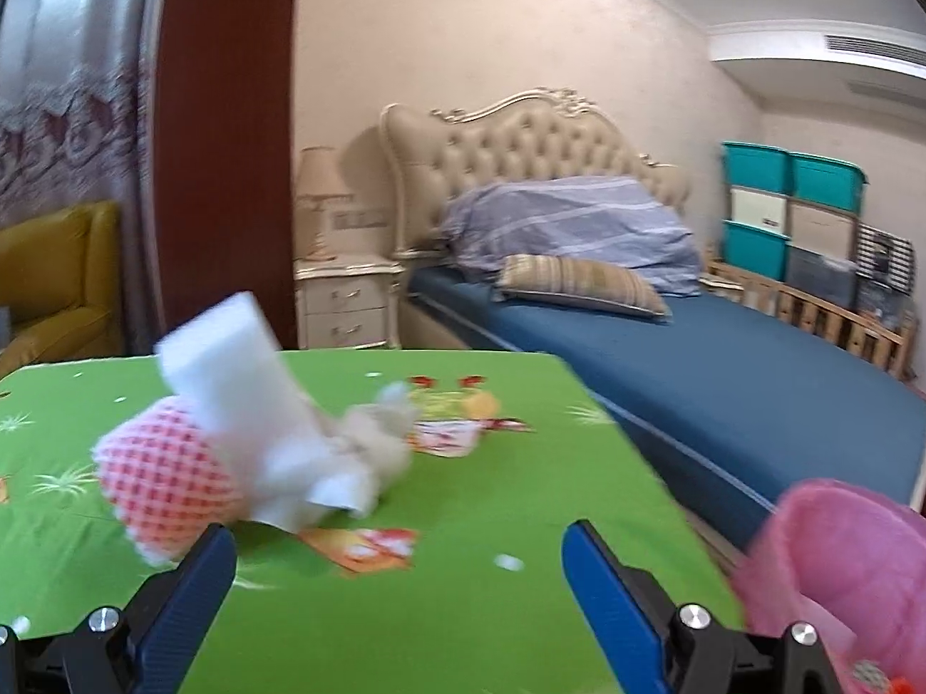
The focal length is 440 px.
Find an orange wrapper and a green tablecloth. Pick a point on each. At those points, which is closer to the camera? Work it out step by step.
Orange wrapper: pixel (370, 547), depth ≈ 23.1 cm
Green tablecloth: pixel (401, 688), depth ≈ 15.6 cm
Comparison: 15.6 < 23.1
Closer to the camera: green tablecloth
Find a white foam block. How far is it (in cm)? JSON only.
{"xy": [237, 382], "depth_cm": 19.6}
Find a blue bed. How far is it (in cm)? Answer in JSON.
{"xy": [722, 382], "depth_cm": 76.1}
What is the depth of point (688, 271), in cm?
170.8
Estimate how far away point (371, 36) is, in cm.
150.5
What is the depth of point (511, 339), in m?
1.209
